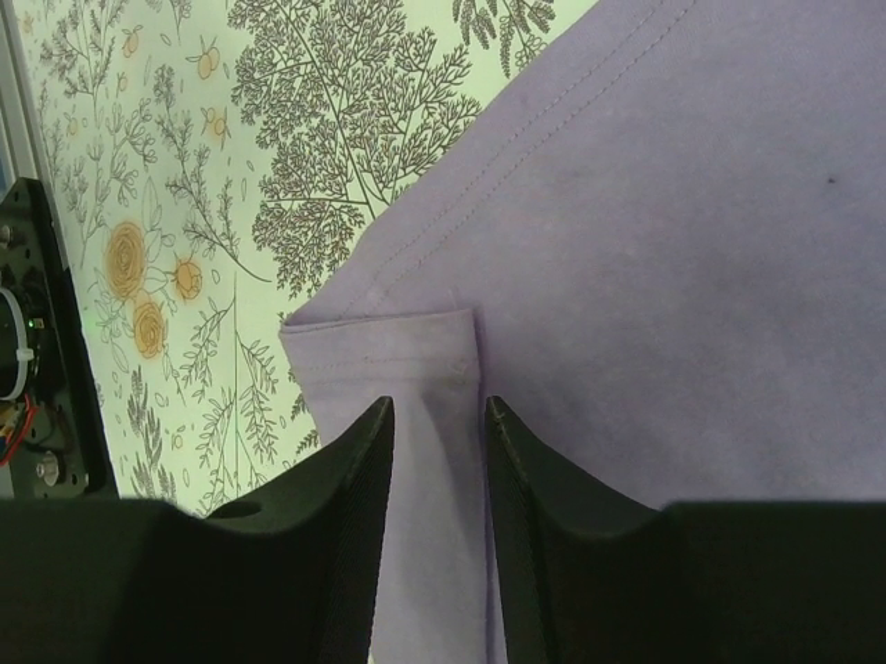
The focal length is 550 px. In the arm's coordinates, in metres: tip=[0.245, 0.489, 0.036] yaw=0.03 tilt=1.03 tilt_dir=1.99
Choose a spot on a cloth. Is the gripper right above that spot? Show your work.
Cloth: pixel (654, 227)
Spot straight below the gripper: (465, 404)
Gap right in the picture ≈ 0.054 m
Gap up in the picture ≈ 0.045 m
Picture right, in the arm's axes = (cos(yaw), sin(yaw)) = (cos(0.03), sin(0.03)) = (1.000, 0.030)
Picture up, in the arm's axes = (-sin(yaw), cos(yaw)) = (-0.030, 1.000)
Move = gap right * picture right + gap up * picture up = 0.054 * (1.000, 0.030) + 0.045 * (-0.030, 1.000) = (0.053, 0.047) m
Goal = tip + move = (0.245, 0.489) + (0.053, 0.047) = (0.298, 0.536) m
Length of the move = sqrt(0.053^2 + 0.047^2) = 0.071 m
Lined up (within 0.02 m)? 0.071 >= 0.02, so no
